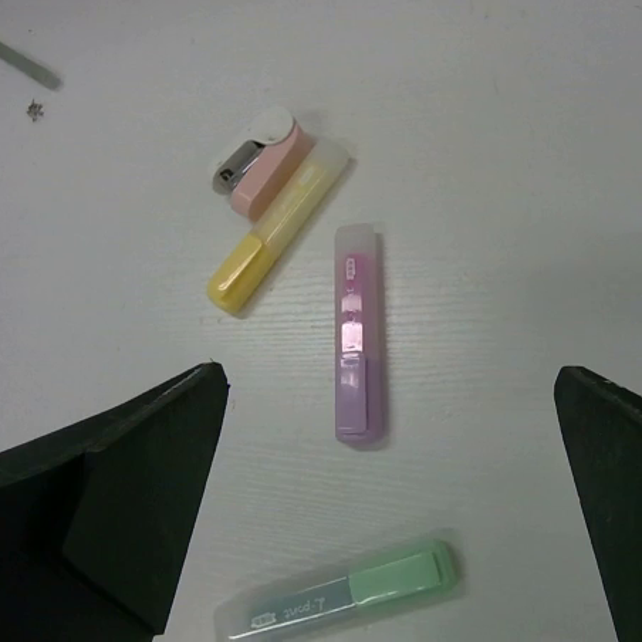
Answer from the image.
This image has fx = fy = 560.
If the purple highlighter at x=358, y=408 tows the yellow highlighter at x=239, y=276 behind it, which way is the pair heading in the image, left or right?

right

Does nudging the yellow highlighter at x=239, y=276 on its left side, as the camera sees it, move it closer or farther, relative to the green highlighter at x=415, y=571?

closer

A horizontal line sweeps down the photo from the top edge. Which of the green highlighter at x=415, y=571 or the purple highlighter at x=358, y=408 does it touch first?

the purple highlighter

